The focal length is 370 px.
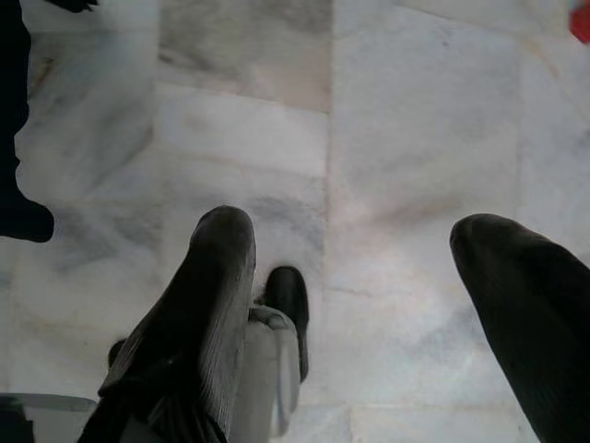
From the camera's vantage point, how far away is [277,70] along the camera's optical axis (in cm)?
61.9

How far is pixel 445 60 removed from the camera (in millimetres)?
625

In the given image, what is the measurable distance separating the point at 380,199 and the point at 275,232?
0.599ft

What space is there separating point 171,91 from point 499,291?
0.637 metres

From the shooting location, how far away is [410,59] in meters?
0.624

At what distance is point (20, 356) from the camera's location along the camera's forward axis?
0.602 m

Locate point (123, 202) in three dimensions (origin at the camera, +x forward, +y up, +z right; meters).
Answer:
(0.609, 0.027, -0.287)

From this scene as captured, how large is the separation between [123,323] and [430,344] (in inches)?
20.17

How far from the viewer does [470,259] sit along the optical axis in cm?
9.3

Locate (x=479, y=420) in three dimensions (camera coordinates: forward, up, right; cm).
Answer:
(61.1, -33.3, 30.3)

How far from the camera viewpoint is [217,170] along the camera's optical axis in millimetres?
612

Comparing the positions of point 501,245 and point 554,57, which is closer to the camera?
point 501,245

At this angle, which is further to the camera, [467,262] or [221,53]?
[221,53]

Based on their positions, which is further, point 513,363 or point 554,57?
point 554,57

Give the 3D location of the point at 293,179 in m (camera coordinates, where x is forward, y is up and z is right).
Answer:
(0.614, 0.065, -0.005)

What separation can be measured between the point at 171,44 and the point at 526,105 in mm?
610

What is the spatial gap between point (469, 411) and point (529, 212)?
349 mm

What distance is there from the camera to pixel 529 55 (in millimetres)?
626

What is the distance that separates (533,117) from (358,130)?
301 millimetres

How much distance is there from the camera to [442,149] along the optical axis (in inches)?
24.46

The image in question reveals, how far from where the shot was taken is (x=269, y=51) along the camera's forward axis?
0.620 meters
